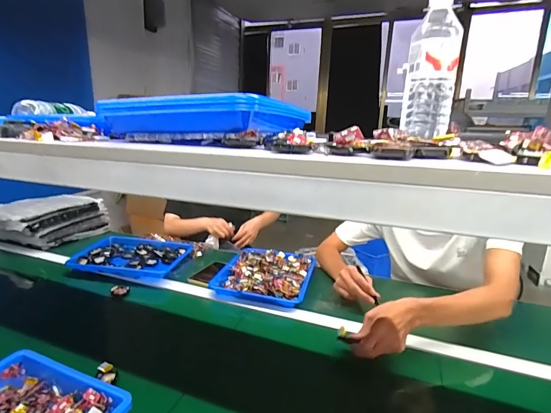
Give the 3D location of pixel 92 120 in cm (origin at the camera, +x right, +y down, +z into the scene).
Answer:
(-28.1, -13.1, 50.8)

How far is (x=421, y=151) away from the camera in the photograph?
351 mm

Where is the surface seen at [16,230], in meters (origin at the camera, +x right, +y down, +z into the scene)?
(-0.812, 0.077, 1.015)

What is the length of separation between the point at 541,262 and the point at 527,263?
0.243 ft

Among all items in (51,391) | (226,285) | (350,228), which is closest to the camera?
(51,391)

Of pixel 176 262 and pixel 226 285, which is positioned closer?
pixel 226 285

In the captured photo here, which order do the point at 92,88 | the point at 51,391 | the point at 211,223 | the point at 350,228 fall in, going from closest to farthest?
the point at 51,391, the point at 350,228, the point at 211,223, the point at 92,88

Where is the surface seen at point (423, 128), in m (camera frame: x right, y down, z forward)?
(0.222, -0.119, 0.556)

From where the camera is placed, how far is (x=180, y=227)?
142.2cm

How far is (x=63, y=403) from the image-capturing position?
1.547 feet

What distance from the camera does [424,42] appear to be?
0.537m

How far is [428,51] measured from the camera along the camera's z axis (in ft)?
1.749

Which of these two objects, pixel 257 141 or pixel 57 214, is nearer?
pixel 257 141

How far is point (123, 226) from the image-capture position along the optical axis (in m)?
2.459

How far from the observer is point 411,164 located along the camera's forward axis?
0.348 metres

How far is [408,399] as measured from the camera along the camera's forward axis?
1.023 m

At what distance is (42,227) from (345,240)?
971 mm

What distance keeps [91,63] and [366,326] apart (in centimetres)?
228.0

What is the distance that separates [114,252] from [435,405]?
105.2 cm

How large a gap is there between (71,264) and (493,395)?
141.1cm

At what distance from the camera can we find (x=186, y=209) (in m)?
1.522

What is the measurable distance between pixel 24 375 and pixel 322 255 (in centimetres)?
80.4

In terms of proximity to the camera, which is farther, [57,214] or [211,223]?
[211,223]
